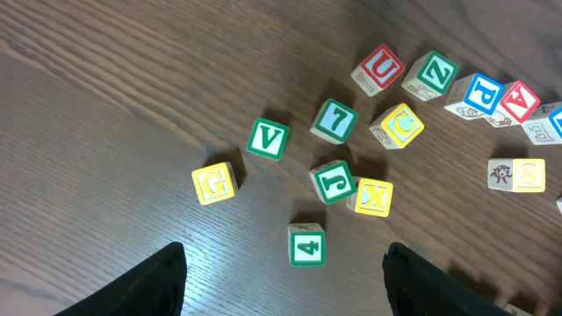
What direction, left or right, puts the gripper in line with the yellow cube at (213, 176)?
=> Left.
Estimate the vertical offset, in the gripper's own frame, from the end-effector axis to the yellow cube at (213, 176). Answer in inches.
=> Down 1.9 inches.
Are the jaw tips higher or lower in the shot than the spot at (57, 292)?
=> Higher.
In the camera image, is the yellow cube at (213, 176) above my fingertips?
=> Yes.
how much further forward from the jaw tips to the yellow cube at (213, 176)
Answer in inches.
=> 5.4 inches.
